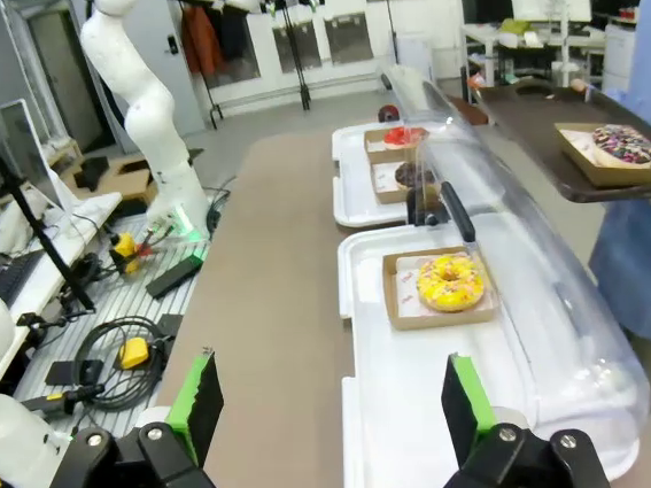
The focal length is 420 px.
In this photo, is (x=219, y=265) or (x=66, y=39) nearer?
(x=219, y=265)

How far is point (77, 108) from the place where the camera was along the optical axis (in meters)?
4.314

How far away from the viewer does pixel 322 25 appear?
397.5 centimetres

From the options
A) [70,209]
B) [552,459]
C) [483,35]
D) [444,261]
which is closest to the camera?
[552,459]

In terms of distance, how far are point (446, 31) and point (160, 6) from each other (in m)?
3.008

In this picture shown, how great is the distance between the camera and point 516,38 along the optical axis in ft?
8.444

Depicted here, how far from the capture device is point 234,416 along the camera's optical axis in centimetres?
46.8

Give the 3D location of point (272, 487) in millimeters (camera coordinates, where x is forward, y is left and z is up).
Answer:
(386, 54, -258)

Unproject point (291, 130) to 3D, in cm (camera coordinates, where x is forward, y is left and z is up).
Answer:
(375.1, 31.5, 105.5)

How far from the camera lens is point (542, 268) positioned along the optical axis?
0.324 meters

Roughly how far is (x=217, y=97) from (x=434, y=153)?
14.458 feet

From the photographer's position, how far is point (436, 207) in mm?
638

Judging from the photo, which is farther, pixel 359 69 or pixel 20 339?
pixel 359 69

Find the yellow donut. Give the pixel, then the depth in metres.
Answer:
[449,283], 0.528 metres

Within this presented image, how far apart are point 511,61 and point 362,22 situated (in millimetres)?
1851

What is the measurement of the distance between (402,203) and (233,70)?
4.105 meters

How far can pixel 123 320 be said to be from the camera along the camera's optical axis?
0.825m

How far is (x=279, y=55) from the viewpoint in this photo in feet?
13.647
